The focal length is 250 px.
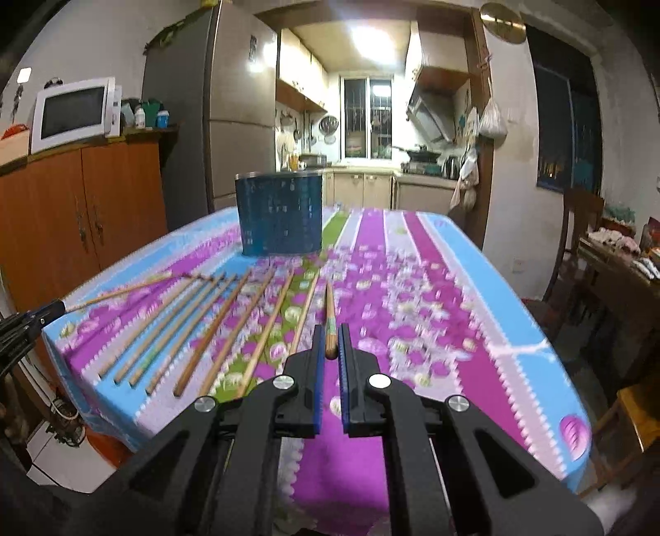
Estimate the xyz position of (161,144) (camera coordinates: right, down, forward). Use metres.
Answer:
(-0.828, -0.622, 0.906)

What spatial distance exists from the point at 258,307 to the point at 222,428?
23.9 centimetres

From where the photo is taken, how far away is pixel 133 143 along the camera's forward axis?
27.64 inches

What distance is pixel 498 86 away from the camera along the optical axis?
97.2 cm

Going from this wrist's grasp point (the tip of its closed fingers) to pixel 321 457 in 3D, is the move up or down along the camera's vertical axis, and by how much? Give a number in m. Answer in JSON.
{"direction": "down", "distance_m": 0.084}

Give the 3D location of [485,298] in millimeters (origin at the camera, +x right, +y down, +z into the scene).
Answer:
(211, 36, 301)

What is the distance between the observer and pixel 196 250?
0.477 m

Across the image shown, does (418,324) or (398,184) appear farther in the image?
(398,184)

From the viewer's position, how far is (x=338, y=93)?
3048 mm

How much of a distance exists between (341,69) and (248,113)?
2.790 meters

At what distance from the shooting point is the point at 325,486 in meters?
0.112

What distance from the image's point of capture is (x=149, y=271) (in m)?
0.390

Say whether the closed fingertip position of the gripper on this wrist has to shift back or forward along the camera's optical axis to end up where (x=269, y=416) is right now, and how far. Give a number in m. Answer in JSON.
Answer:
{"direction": "back", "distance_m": 0.067}

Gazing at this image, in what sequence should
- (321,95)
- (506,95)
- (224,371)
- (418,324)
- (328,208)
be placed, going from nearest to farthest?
1. (224,371)
2. (418,324)
3. (328,208)
4. (506,95)
5. (321,95)

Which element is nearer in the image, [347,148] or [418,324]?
[418,324]

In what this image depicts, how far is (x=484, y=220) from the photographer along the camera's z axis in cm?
137.2

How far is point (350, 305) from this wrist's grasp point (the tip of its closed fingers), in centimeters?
17.1

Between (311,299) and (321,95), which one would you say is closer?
(311,299)

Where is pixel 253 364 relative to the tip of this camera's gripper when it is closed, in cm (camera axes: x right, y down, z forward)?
(-7.0, 4.5, 7.6)

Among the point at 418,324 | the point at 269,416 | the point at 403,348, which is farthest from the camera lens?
the point at 418,324

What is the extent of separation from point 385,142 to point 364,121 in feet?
1.441

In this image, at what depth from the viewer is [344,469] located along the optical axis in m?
0.124

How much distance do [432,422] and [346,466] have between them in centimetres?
10.1

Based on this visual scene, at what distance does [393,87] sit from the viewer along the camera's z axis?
113.96 inches

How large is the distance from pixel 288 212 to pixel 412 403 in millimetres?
372

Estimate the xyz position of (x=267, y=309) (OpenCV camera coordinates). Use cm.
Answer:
(-7.6, 4.3, 29.0)

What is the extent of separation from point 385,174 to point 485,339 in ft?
10.341
